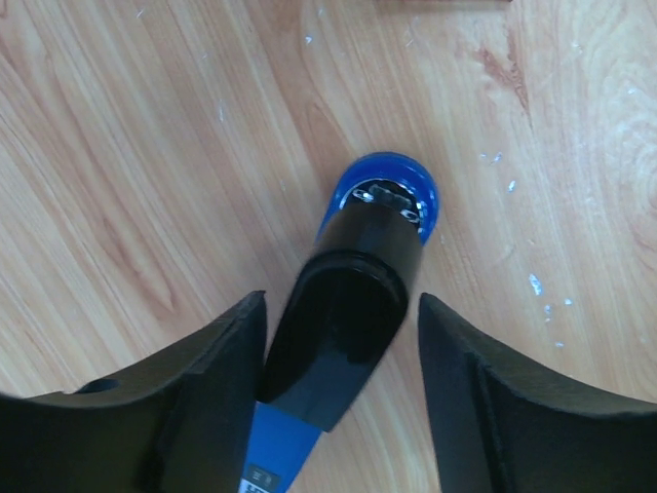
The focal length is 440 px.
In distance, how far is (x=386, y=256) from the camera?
0.109 m

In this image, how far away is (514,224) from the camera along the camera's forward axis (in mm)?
151

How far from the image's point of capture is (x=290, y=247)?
173 mm

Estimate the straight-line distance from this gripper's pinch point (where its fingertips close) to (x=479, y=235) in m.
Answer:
0.054

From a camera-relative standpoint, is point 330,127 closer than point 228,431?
No

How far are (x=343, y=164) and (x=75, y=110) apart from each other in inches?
4.12

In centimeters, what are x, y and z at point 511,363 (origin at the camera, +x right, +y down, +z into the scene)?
(3.7, 2.4, 8.8)

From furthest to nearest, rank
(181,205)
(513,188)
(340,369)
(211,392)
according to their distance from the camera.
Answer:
(181,205), (513,188), (340,369), (211,392)

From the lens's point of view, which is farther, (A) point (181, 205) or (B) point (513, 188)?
(A) point (181, 205)

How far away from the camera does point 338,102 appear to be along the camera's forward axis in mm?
150

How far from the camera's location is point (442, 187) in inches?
5.98

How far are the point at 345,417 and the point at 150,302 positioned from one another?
0.328 feet

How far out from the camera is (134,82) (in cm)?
16.2

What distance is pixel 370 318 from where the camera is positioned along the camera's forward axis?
0.353 ft

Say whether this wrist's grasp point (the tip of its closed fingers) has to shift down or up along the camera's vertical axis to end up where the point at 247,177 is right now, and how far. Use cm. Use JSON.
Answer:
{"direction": "up", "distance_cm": 4.4}

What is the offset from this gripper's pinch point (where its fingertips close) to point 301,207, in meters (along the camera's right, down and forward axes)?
(-0.015, -0.033, 0.017)

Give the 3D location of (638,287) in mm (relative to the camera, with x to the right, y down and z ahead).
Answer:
(108, 14, 149)

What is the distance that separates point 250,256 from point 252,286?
0.043 ft

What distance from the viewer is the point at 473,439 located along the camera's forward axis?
85 mm

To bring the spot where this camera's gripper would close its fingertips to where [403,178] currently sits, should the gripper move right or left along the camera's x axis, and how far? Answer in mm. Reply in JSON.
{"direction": "right", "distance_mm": 19}

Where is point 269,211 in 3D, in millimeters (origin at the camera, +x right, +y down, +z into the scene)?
(-22, -13, 169)

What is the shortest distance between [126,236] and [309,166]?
0.279 feet

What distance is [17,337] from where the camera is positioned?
22.2cm

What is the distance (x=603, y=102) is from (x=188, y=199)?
0.147 metres

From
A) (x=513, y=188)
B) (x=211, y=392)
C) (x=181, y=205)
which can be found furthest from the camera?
(x=181, y=205)

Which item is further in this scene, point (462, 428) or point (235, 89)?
point (235, 89)
